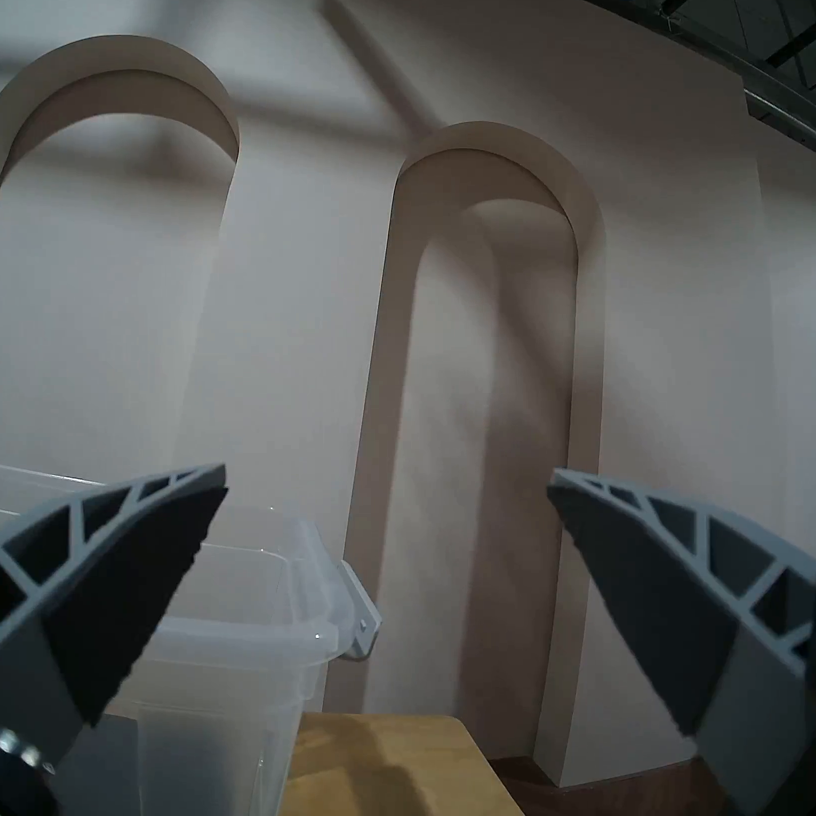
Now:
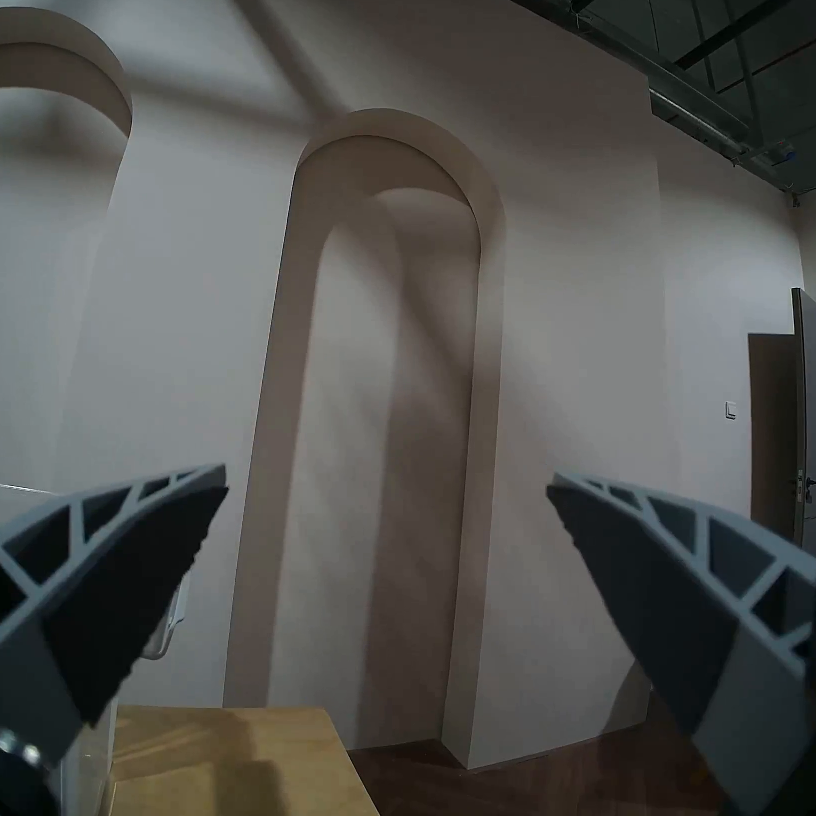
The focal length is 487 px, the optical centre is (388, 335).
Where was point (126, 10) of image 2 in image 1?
[227, 35]
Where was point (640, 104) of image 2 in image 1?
[736, 105]
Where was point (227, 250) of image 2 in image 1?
[331, 265]
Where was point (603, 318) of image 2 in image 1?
[709, 328]
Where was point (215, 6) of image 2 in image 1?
[311, 29]
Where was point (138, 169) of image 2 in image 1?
[247, 190]
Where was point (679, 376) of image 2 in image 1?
[785, 389]
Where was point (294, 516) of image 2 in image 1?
[393, 526]
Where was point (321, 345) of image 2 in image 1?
[419, 357]
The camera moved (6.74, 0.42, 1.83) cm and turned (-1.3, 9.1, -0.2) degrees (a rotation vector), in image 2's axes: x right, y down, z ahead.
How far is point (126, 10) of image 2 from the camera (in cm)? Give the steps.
Match in image 1: (227, 35)
Lens distortion: too large to triangulate
Estimated depth ≈ 135.8 cm
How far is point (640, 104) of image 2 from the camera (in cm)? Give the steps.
Match in image 1: (736, 105)
Lens distortion: too large to triangulate
Estimated depth ≈ 227.0 cm
